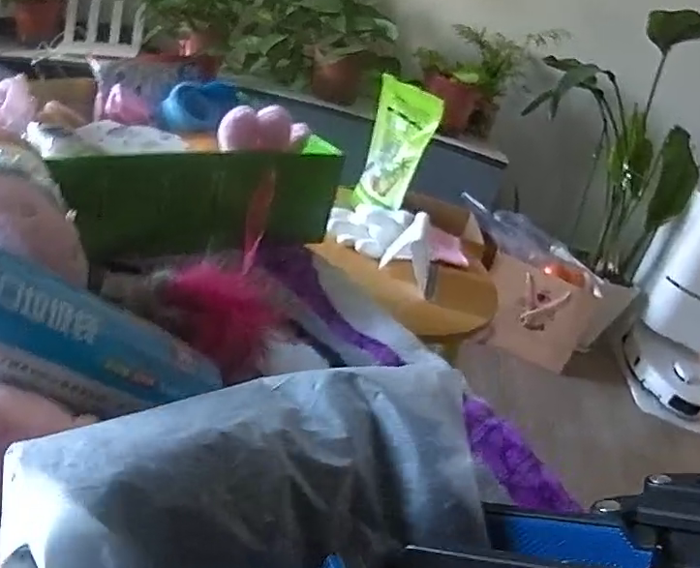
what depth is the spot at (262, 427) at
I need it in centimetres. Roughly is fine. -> Estimated at 12 centimetres.
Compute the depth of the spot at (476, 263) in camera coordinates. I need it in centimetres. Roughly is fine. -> 82 centimetres, roughly.
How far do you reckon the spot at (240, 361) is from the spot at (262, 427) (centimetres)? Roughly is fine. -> Somewhere around 10 centimetres.
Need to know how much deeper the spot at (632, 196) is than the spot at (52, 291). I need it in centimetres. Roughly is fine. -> Around 128 centimetres deeper.
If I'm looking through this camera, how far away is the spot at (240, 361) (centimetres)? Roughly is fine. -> 22 centimetres or so.
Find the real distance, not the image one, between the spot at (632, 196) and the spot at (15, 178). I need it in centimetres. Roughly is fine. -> 153 centimetres
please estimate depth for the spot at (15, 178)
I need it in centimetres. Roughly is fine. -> Around 18 centimetres.
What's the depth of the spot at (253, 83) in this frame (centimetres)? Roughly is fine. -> 142 centimetres.
